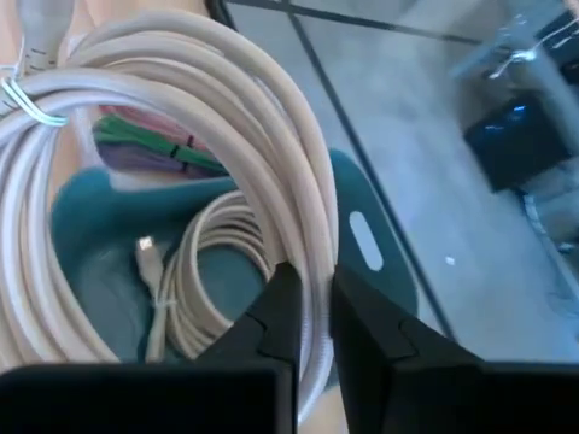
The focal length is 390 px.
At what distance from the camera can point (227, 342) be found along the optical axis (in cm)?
6.4

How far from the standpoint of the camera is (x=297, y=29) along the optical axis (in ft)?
6.706

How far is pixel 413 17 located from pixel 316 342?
10.651ft

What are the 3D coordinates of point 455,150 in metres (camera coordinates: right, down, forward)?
(1.020, -0.413, 2.428)

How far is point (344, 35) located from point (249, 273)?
2219 millimetres

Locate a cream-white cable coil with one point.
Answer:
[176,87]

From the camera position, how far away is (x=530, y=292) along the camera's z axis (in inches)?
88.69

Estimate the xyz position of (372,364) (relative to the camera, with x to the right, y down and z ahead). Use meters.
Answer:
(0.015, 0.026, 0.070)

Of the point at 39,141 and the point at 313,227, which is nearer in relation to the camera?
the point at 313,227

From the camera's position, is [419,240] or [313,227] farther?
[419,240]

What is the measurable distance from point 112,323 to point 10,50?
0.912ft

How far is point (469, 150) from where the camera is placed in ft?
8.278

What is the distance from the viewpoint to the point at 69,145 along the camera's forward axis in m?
0.355

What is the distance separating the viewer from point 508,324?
2.026 metres

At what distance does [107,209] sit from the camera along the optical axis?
0.283 metres

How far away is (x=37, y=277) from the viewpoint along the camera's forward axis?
130 millimetres

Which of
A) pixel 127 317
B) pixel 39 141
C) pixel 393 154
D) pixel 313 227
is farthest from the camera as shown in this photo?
pixel 393 154

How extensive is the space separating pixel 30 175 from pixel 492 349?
2.146 m
